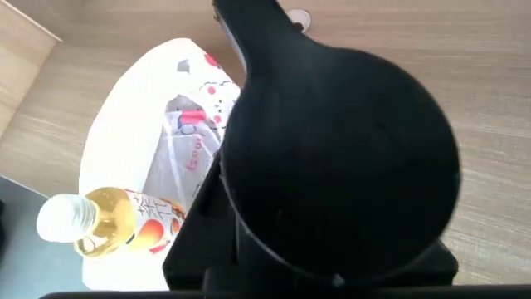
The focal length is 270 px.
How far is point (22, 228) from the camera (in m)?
1.443
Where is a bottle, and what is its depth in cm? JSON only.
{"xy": [113, 219], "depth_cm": 26.0}
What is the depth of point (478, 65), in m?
0.335
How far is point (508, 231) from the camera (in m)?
0.269
